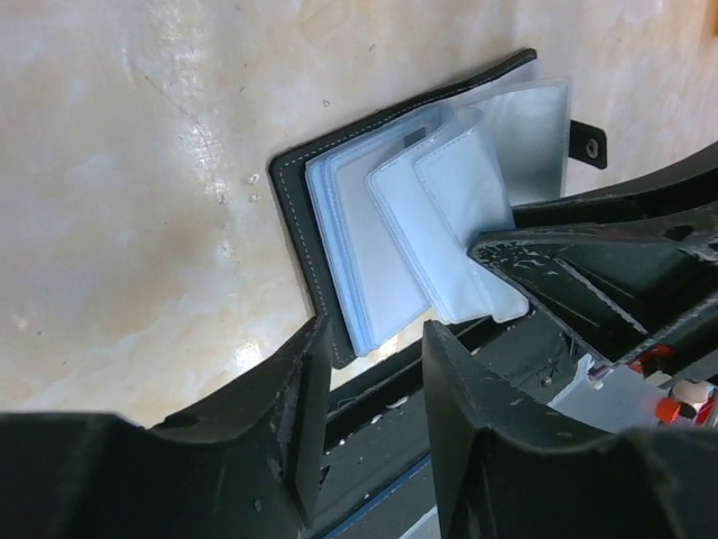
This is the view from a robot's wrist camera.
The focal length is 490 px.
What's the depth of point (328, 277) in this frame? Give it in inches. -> 8.0 inches
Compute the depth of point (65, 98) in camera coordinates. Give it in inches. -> 5.0 inches
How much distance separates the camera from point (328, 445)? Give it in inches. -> 9.9 inches
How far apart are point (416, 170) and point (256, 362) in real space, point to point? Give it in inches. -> 4.0 inches
